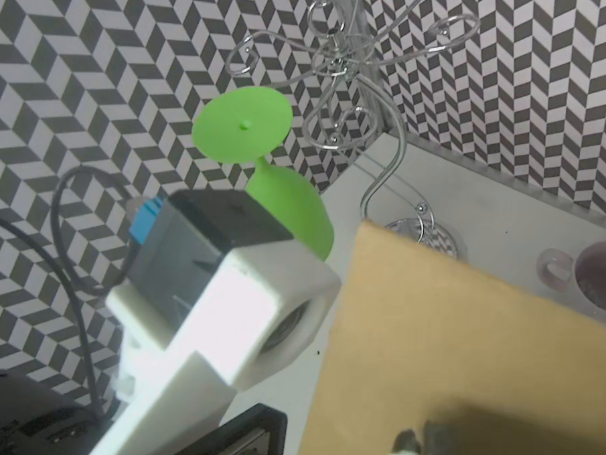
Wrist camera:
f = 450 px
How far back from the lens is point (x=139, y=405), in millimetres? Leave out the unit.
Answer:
135
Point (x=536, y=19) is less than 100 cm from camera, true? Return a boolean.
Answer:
True
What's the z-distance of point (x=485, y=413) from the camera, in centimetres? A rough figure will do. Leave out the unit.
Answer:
8
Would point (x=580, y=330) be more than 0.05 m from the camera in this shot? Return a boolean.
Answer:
True
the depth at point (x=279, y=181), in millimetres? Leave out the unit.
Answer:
410
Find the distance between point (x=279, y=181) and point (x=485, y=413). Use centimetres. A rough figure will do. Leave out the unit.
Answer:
34
